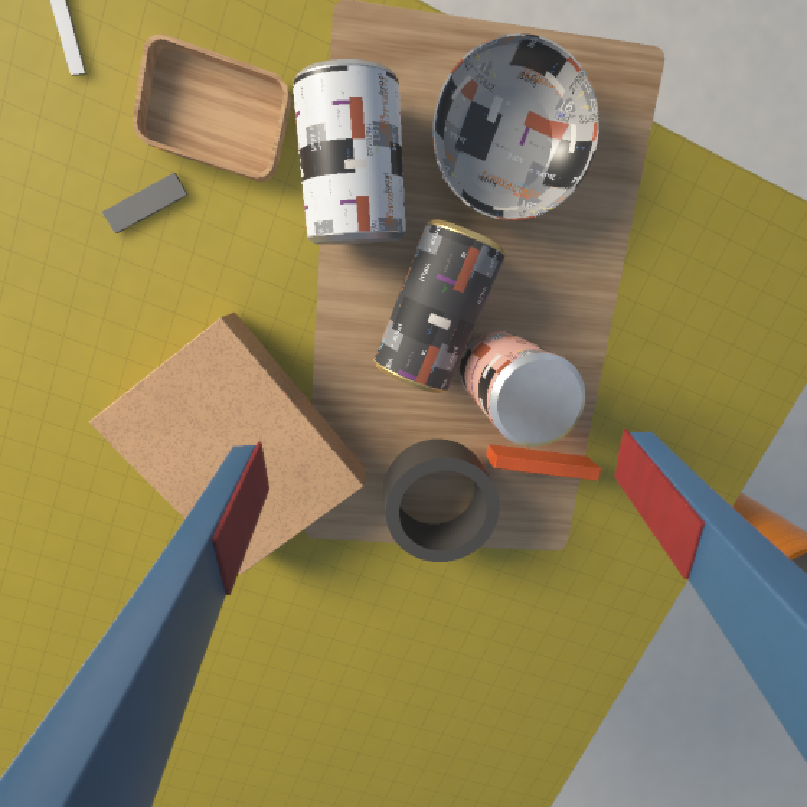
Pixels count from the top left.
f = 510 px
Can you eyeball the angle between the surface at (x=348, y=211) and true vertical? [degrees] 83
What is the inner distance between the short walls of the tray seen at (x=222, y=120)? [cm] 9.7
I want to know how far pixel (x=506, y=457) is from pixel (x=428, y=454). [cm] 7.0
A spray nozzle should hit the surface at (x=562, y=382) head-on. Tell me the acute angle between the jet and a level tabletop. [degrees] 90
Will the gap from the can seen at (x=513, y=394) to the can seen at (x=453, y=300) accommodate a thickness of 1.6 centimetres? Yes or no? no
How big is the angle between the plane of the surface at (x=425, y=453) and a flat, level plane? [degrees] 89
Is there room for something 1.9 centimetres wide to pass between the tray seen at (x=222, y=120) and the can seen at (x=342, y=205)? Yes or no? no
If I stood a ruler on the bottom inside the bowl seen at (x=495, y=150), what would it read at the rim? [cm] 3.4
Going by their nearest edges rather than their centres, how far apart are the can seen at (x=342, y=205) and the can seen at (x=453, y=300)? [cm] 1.3
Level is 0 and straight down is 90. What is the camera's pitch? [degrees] 74
